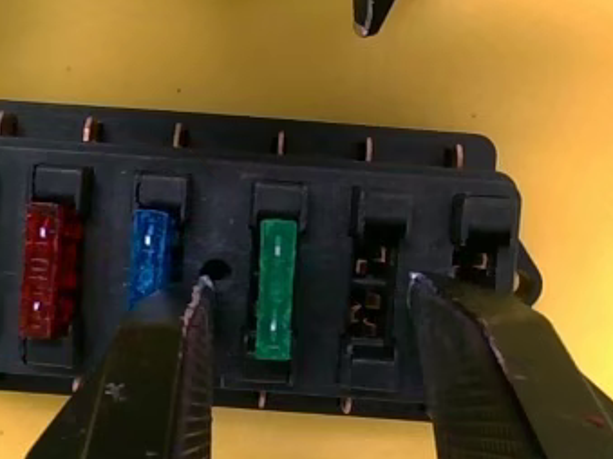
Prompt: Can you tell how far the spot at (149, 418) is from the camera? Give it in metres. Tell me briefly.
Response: 0.065 meters.

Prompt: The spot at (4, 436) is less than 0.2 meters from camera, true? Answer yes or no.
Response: Yes.

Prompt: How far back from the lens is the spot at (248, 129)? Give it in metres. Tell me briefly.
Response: 0.120 meters or so.

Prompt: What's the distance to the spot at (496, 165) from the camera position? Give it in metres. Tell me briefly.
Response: Around 0.123 meters.

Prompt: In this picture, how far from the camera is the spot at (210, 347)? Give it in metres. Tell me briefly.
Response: Around 0.101 meters.

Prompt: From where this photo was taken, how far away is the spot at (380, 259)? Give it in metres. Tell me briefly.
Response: Roughly 0.106 meters.

